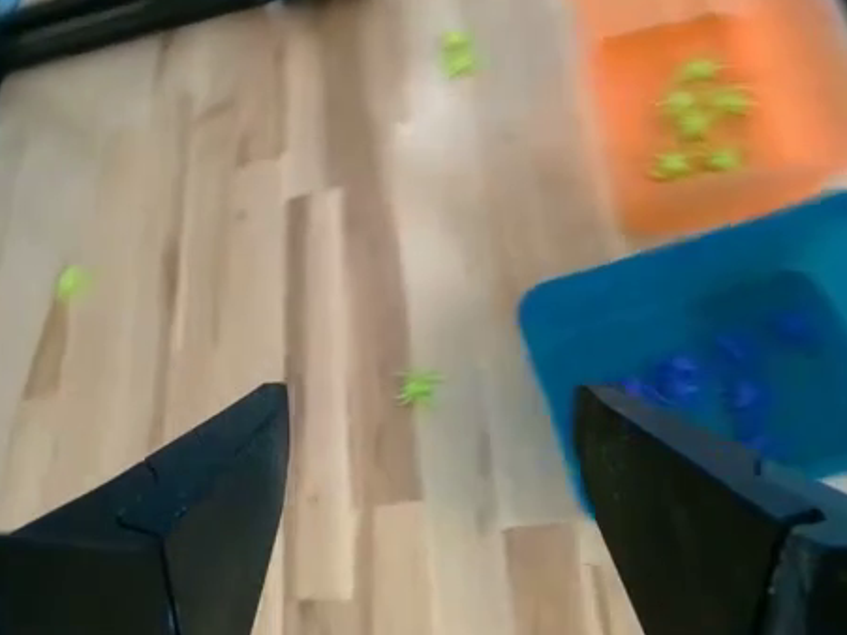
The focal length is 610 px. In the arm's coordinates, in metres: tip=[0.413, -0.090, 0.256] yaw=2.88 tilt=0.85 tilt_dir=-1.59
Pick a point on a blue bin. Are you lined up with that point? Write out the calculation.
Blue bin: pixel (793, 309)
Spot straight below the gripper: (522, 539)
Error right in the picture ≈ 0.162 m
Error up in the picture ≈ 0.117 m
Picture right, in the arm's axes = (cos(yaw), sin(yaw)) = (cos(2.88), sin(2.88)) = (-0.966, 0.259)
Picture up, in the arm's axes = (-sin(yaw), cos(yaw)) = (-0.259, -0.966)
Move = error right × picture right + error up × picture up = 0.162 × (-0.966, 0.259) + 0.117 × (-0.259, -0.966) = (-0.187, -0.071) m
Target = tip + move = (0.413, -0.090) + (-0.187, -0.071) = (0.226, -0.161) m
Distance to move = √((-0.187)² + (-0.071)²) = 0.200 m
Lined up (within 0.02 m)? 0.200 ≥ 0.02, so no
